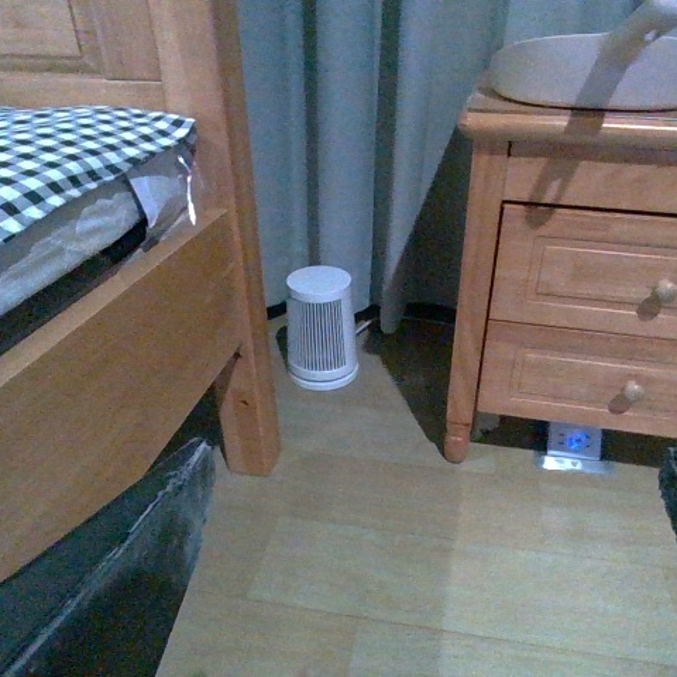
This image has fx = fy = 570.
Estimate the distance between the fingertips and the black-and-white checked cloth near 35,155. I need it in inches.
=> 15.3
